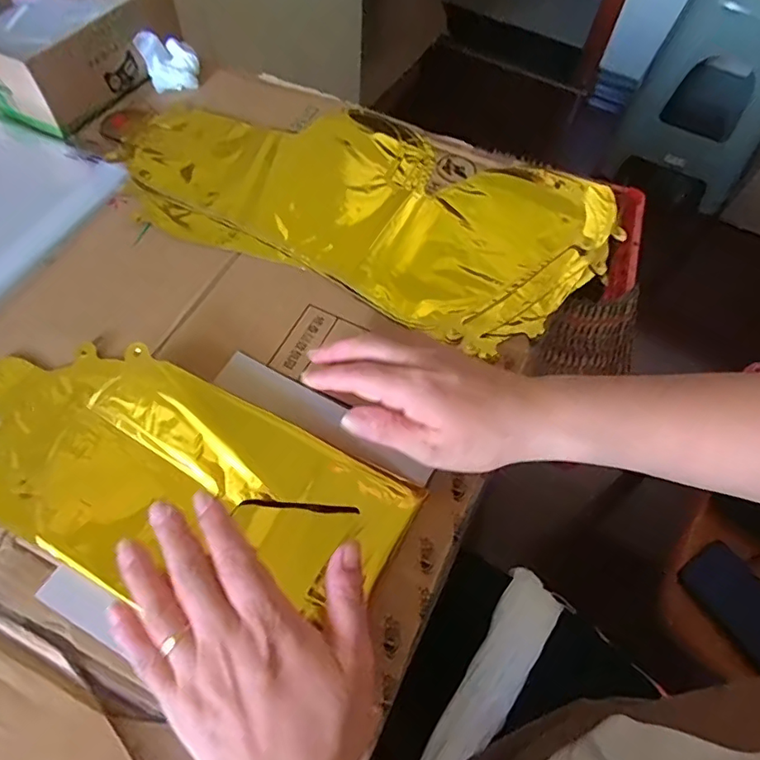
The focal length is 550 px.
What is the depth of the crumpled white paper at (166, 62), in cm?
54.8
